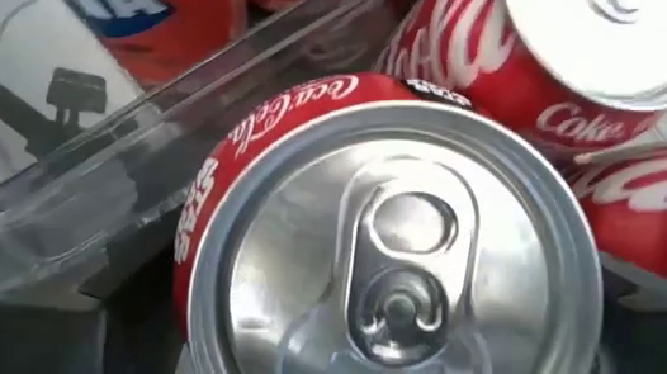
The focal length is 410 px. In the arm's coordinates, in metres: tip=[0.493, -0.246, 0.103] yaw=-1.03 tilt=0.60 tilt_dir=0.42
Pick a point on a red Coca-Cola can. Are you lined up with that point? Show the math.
Red Coca-Cola can: at (391, 250)
Where the gripper would land if it went straight down: (334, 218)
Offset right in the picture ≈ 0.001 m
Offset up in the picture ≈ -0.009 m
Picture right, in the arm's axes = (cos(yaw), sin(yaw)) = (cos(-1.03), sin(-1.03)) = (0.515, -0.857)
Picture up, in the arm's axes = (-sin(yaw), cos(yaw)) = (0.857, 0.515)
Move = offset right × picture right + offset up × picture up = 0.001 × (0.515, -0.857) + (-0.009) × (0.857, 0.515) = (-0.007, -0.005) m
Target = tip + move = (0.493, -0.246) + (-0.007, -0.005) = (0.486, -0.251) m
Length of the move = √((-0.007)² + (-0.005)²) = 0.009 m
Lined up (within 0.02 m)? 0.009 < 0.02, so yes
